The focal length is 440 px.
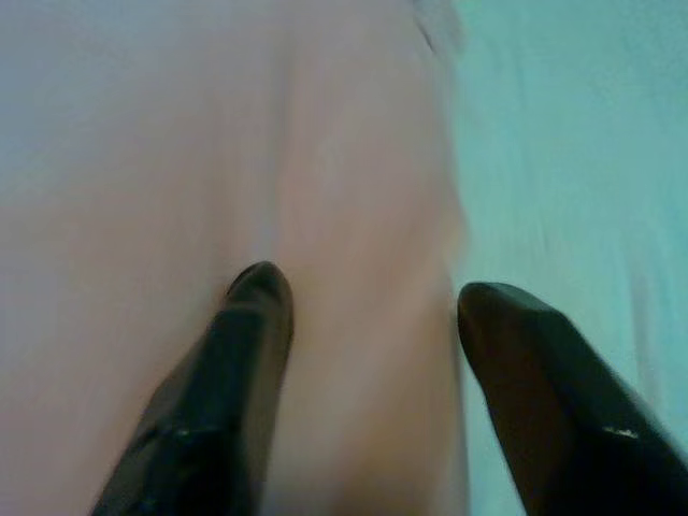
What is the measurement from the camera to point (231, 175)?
0.11m

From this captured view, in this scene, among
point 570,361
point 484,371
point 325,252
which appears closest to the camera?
point 570,361

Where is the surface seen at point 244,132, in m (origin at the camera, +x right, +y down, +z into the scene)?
(-0.028, -0.033, 0.117)

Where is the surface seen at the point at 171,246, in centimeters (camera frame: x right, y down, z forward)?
(-4.0, -0.2, 9.9)

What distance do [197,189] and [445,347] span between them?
0.07 metres

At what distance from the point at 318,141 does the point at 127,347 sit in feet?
0.24

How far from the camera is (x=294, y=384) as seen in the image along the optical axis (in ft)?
0.32

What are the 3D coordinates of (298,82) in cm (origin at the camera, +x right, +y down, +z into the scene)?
(-1.4, -5.1, 12.8)

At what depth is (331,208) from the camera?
116 millimetres

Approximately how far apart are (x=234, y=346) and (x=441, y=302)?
6.2 cm

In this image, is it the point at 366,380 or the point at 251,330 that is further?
the point at 366,380

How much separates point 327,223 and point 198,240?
3.3 cm

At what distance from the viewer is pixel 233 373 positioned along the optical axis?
63mm

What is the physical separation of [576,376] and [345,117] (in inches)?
3.76

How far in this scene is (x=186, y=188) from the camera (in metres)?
0.11

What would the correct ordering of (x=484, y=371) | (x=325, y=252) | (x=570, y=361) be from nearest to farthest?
(x=570, y=361) → (x=484, y=371) → (x=325, y=252)

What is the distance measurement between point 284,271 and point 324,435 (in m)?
0.04

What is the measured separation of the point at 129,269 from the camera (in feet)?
0.30

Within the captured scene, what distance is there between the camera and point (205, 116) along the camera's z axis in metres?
0.12

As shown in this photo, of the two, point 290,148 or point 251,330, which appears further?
point 290,148

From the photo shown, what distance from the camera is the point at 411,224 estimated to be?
0.385 ft

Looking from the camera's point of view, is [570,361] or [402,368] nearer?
[570,361]

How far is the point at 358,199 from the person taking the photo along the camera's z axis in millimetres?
119
